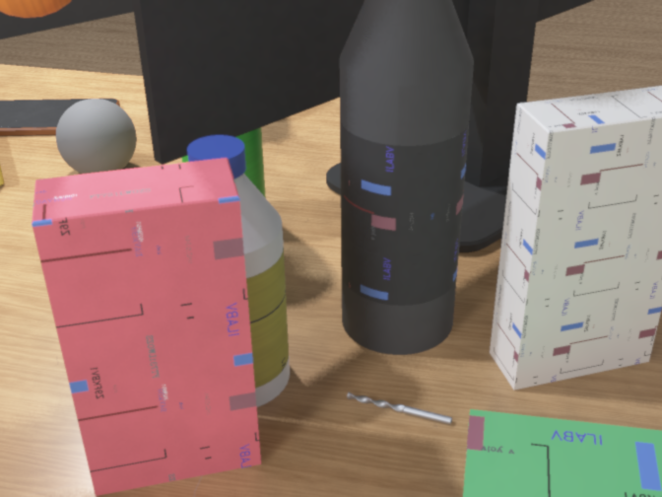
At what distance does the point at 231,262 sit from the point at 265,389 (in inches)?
5.35

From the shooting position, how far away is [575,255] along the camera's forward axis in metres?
0.49

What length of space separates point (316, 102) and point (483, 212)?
17.9 centimetres

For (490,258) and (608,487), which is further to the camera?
(490,258)

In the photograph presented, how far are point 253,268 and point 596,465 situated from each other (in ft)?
0.70

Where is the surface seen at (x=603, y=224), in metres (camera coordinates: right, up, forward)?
(0.152, 0.013, 0.483)

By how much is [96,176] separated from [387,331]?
22.2 cm

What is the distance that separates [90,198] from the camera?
0.40 metres

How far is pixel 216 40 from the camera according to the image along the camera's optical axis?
0.52 m

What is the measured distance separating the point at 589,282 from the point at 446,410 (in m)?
0.11

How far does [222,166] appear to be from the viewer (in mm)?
420

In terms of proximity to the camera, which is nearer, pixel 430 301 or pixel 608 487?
pixel 608 487

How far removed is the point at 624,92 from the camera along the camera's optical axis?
0.48m

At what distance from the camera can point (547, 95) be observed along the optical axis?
249.2 centimetres

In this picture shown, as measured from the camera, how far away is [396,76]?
46.5cm

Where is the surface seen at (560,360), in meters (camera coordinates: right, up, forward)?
(0.140, -0.068, 0.533)

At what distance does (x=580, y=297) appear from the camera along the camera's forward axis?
0.51 m

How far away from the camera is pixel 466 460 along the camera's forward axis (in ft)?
1.55

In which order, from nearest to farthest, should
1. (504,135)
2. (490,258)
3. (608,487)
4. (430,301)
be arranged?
(608,487), (430,301), (490,258), (504,135)

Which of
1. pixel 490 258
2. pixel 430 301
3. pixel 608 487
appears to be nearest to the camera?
pixel 608 487

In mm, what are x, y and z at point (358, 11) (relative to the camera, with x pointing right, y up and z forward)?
(18, 159, 588)
